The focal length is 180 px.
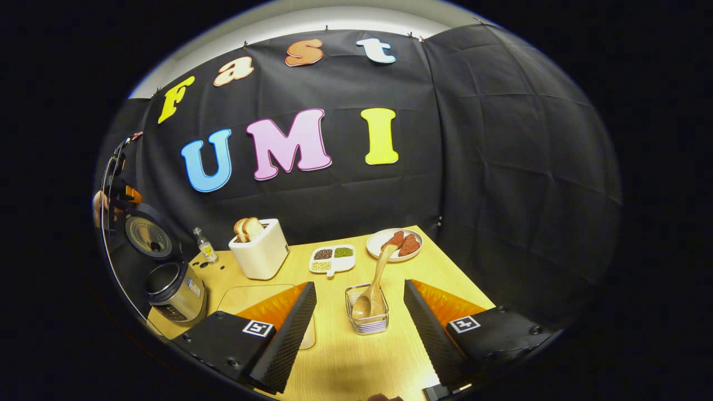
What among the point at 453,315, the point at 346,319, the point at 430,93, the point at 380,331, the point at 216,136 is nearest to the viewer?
the point at 453,315

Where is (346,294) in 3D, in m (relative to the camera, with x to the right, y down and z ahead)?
(-0.023, 0.201, 0.315)

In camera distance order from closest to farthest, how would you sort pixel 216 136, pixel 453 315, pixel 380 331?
pixel 453 315 → pixel 380 331 → pixel 216 136

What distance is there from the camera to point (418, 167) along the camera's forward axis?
84.5 centimetres

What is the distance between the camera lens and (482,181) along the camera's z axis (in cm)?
69.5

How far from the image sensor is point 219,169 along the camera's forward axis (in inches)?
24.55

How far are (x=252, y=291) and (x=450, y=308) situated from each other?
570 millimetres

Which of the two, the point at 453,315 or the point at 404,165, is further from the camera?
the point at 404,165

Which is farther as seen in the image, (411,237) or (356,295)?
(411,237)

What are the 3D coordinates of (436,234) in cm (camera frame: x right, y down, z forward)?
(47.6, 20.3, 99.3)

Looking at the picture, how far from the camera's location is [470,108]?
62.7cm

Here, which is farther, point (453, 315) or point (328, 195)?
point (328, 195)

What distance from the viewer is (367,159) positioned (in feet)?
2.55

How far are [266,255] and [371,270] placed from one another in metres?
0.33

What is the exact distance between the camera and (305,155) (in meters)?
0.71

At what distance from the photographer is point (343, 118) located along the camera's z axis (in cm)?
70.3

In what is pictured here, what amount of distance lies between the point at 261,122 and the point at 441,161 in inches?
35.90

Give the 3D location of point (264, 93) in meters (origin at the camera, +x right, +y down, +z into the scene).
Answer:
(-0.422, -0.575, 0.577)

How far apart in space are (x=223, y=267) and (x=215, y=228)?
0.26 m

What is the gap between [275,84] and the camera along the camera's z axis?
0.58 metres

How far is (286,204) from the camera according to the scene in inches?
29.45

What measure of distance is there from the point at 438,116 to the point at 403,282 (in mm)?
924

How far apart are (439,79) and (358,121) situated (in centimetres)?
61.1
